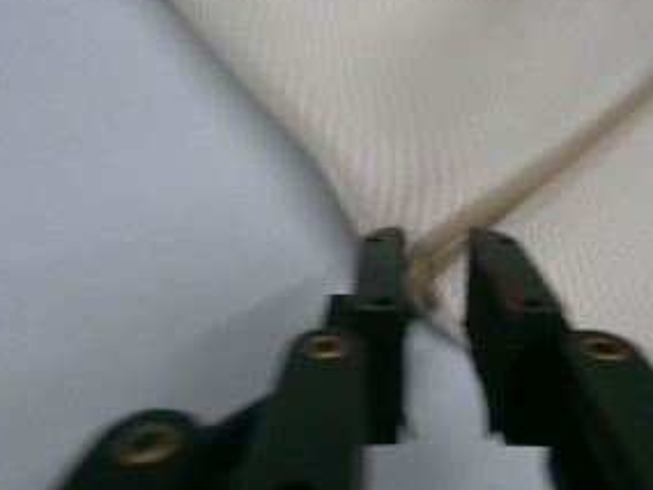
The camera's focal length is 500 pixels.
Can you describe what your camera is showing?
Two black gripper fingers are at the end of a tan cord that lies across a cream-coloured textured fabric on a plain pale surface.
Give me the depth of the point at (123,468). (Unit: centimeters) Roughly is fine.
6
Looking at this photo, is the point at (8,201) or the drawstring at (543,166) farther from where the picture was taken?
drawstring at (543,166)
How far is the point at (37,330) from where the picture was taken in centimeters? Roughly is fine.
12
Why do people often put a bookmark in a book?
They use it to find the page where they stopped reading.
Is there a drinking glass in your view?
No, there is no drinking glass in view.
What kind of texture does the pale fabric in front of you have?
Fine ribbed weave
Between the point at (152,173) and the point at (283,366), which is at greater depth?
point at (152,173)
